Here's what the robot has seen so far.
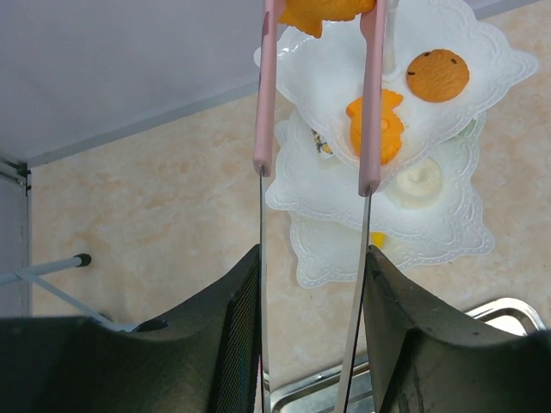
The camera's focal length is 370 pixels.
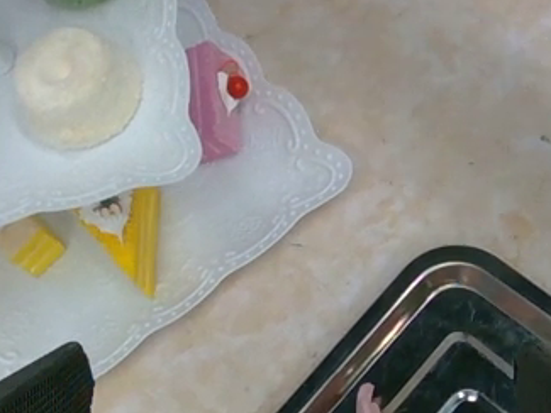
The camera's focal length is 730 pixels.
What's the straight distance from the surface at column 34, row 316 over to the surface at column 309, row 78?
From the surface at column 34, row 316 to the surface at column 309, row 78 it is 22.8 cm.
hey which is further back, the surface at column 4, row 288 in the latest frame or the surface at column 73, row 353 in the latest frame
Seen from the camera, of the surface at column 4, row 288 in the latest frame and the surface at column 73, row 353 in the latest frame the further one is the surface at column 4, row 288 in the latest frame.
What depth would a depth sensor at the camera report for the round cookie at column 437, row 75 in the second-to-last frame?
The distance from the camera to the round cookie at column 437, row 75 in the second-to-last frame comes out to 25.1 cm.
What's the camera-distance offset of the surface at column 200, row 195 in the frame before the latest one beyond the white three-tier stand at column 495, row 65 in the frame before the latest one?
The additional distance from the camera to the surface at column 200, row 195 in the frame before the latest one, beyond the white three-tier stand at column 495, row 65 in the frame before the latest one, is 32.4 cm.
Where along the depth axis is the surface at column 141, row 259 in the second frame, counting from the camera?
The camera sees the surface at column 141, row 259 in the second frame at a depth of 42.7 cm.
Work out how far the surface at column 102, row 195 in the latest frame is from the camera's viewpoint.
The distance from the camera to the surface at column 102, row 195 in the latest frame comes out to 31.8 cm.
